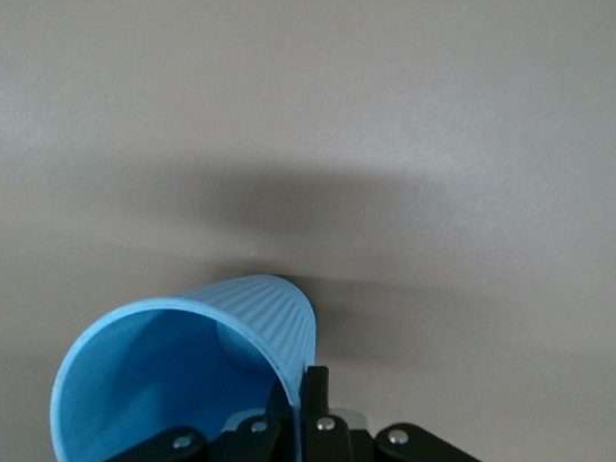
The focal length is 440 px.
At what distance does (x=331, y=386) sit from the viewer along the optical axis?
0.24 metres

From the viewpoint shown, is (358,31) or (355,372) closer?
(358,31)

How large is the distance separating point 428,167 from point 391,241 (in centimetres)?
4.2

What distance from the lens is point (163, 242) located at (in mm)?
244

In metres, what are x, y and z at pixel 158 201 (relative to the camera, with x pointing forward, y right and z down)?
(0.242, -0.081, -0.016)

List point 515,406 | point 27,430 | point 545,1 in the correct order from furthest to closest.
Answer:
point 27,430 → point 515,406 → point 545,1

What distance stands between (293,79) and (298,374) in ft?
0.49

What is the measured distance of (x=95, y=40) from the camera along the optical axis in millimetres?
236

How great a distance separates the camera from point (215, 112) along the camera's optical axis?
23.2 centimetres

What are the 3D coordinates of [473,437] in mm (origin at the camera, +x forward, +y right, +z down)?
(231, 90, 112)

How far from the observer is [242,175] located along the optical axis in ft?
0.77

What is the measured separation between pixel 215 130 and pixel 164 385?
0.418 ft

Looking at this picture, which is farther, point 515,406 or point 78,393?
point 515,406

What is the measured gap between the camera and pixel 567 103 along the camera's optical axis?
206 mm

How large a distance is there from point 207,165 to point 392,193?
9.9 centimetres

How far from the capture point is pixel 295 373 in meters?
0.14

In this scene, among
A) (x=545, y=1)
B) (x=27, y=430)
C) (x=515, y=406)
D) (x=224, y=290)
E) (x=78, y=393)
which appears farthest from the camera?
(x=27, y=430)

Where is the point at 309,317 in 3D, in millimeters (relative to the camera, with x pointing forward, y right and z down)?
(215, 1, 43)

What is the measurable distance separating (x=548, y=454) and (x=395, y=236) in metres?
0.14

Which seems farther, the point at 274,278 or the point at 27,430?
the point at 27,430

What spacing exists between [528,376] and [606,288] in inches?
2.38

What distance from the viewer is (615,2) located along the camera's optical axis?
0.650 ft

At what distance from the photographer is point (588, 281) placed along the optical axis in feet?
0.70
